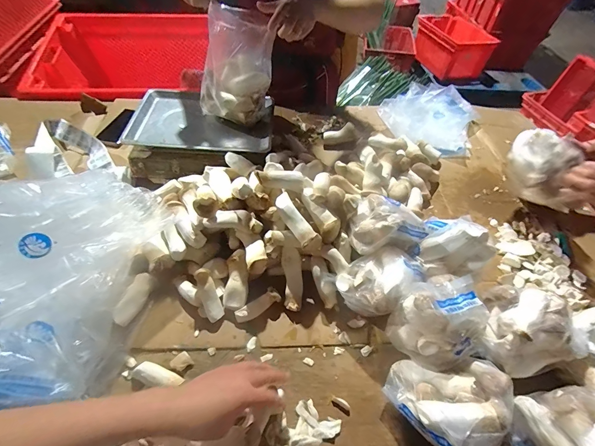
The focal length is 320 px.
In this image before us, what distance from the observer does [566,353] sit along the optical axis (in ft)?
1.621

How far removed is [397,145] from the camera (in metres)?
0.799

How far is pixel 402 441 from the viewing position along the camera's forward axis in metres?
0.486

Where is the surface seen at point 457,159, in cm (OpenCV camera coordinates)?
(44.6, -17.8, 89.2)

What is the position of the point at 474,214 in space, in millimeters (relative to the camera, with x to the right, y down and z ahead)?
(432, -22, 780)

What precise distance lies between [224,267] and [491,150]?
2.775ft

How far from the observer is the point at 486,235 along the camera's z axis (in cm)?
54.7

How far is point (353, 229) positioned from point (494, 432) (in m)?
0.341

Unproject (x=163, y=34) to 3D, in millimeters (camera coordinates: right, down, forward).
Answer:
(-530, -746, 1263)

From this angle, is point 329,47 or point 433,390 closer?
point 433,390

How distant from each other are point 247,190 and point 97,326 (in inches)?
12.32

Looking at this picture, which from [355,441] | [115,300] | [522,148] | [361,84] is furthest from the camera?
[361,84]

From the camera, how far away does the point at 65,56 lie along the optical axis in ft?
3.708

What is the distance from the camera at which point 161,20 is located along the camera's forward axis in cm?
122.1

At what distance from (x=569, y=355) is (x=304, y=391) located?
16.36 inches

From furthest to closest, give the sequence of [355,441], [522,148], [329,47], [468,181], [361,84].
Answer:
[361,84]
[329,47]
[468,181]
[522,148]
[355,441]

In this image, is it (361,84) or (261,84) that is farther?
(361,84)

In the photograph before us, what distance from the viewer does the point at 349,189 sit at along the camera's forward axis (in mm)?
713

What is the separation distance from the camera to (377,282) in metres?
0.540

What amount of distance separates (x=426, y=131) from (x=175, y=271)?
0.756m

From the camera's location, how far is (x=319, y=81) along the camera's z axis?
1.023 m

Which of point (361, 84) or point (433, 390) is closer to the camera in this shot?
point (433, 390)

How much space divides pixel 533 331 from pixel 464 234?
175 millimetres
